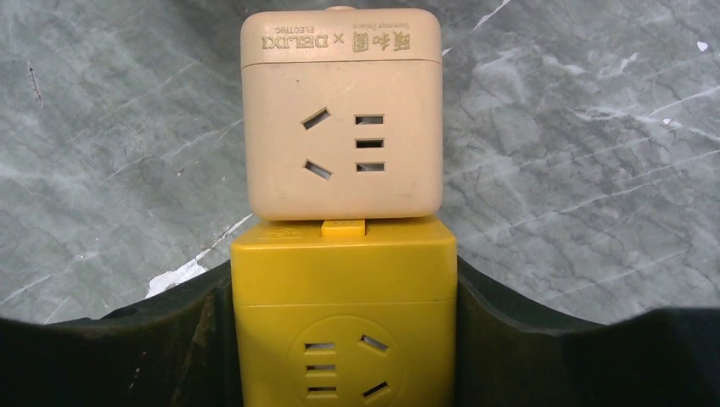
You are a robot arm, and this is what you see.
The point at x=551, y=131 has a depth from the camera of 0.16 m.
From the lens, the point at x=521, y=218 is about 0.16 m away.
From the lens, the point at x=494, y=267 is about 0.16 m away.
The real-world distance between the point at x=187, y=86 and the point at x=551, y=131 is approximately 0.16 m.
